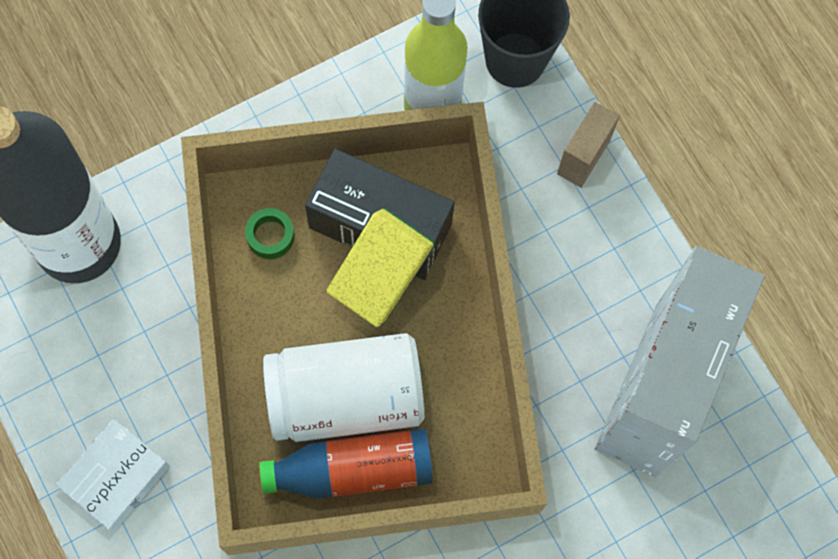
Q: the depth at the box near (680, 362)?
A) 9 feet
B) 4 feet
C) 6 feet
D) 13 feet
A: B
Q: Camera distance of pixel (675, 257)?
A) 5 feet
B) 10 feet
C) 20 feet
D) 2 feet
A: A
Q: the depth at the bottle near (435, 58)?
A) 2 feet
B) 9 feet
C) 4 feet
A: C
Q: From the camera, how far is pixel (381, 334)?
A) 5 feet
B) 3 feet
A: A
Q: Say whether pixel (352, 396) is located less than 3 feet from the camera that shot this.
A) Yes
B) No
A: B
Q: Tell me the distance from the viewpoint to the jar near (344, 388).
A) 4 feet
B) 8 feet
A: A
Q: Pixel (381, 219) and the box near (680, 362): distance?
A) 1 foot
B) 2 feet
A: A
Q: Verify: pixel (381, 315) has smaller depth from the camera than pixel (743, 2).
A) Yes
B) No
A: A
